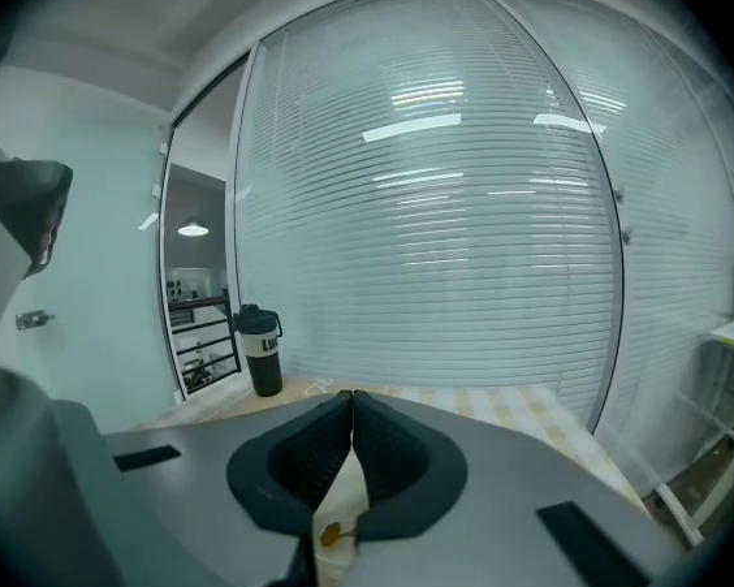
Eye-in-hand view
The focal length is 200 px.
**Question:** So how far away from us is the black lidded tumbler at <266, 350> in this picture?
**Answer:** Maybe 40.7 cm.

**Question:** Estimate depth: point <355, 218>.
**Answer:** Close to 46.7 cm.

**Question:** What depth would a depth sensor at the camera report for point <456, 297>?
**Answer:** Maybe 42.3 cm.

